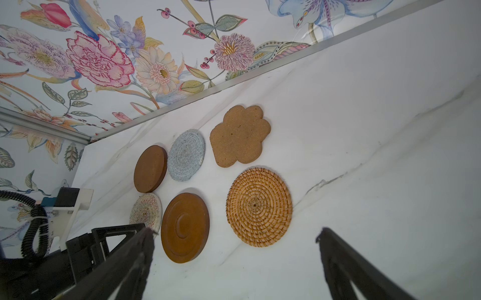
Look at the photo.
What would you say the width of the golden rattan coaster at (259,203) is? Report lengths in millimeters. I'd estimate 104 millimeters.
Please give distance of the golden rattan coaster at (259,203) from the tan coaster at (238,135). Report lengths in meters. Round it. 0.12 meters
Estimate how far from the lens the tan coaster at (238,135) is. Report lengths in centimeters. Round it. Depth: 31 centimeters.
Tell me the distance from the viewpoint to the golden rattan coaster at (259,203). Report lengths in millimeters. Approximately 256 millimeters.
